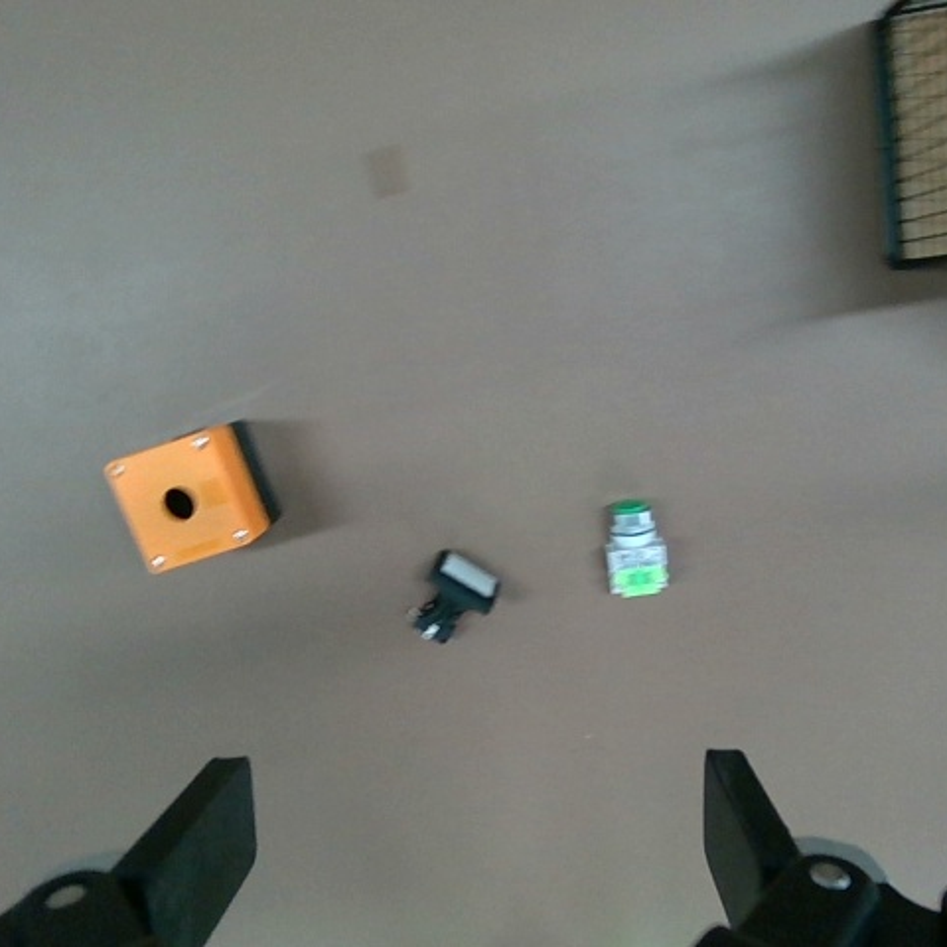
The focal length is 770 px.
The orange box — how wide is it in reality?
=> 3.2 in
